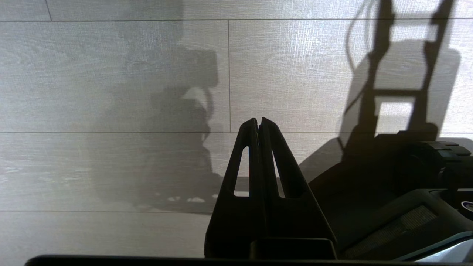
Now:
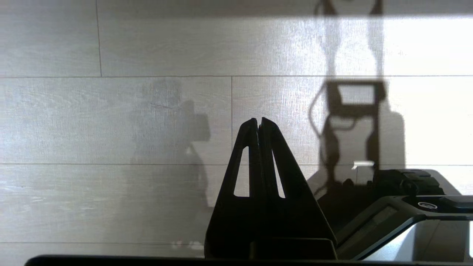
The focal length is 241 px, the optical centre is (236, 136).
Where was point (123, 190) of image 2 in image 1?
[107, 160]
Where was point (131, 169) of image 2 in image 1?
[112, 138]
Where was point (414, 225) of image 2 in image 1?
[465, 242]
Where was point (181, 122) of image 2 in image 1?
[166, 83]
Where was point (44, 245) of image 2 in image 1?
[33, 213]
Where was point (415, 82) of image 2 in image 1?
out of view
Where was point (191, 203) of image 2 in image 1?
[186, 174]
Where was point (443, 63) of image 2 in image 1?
out of view
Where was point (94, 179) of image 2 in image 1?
[71, 149]
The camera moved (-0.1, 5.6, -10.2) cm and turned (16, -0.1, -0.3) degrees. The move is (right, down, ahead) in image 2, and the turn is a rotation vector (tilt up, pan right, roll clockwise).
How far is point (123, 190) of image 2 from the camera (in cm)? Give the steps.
Match in image 1: (107, 160)
Lens distortion: small
Corrected for the turn = (107, 160) rotated by (-16, 0.1, 0.3) degrees = (98, 231)
Disparity in y = 231 - 190 = 41 px
Pixels from centre = 231 - 136 = 95 px
Depth = (focal length * move down - pixels from centre * move ahead) / disparity = (241 * 5.6 - 95 * (-10.2)) / 41 = (1349.6 - (-969)) / 41 = 2318.6 / 41 = 56.6 cm
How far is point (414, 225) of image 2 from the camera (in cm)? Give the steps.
Match in image 1: (465, 242)
Lens distortion: small
Corrected for the turn = (465, 242) rotated by (-16, 0.1, 0.3) degrees = (509, 338)
Disparity in y = 338 - 225 = 113 px
Pixels from centre = 338 - 136 = 202 px
Depth = (focal length * move down - pixels from centre * move ahead) / disparity = (241 * 5.6 - 202 * (-10.2)) / 113 = (1349.6 - (-2060.4)) / 113 = 3410 / 113 = 30.2 cm
